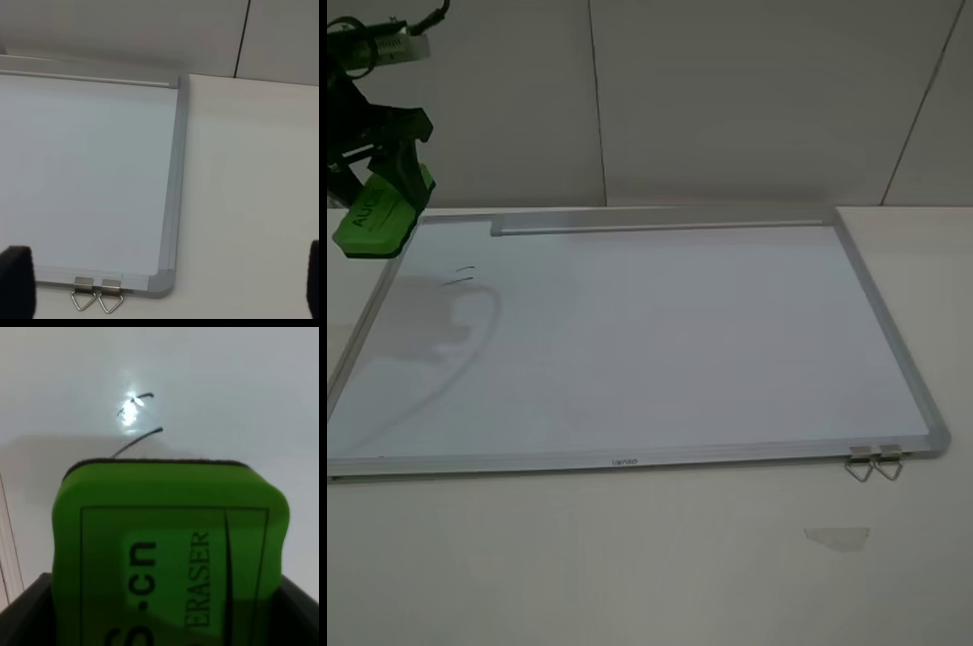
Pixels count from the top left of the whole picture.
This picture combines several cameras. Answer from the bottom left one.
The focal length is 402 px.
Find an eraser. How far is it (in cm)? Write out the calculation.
Pixel: (170, 554)
Opposite edges: (55, 551), (281, 554)
Span in the image = √((281 - 55)² + (554 - 551)²) = 226 px
Actual span ≈ 5.5 cm
Distance from the camera = focal length × actual span / span in the image = 402 × 5.5 / 226 = 9.8 cm
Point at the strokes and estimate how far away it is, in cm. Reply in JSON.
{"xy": [138, 440], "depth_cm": 25.5}
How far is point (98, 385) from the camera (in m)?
0.245
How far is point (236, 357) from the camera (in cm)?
25.7
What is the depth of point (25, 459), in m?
0.245
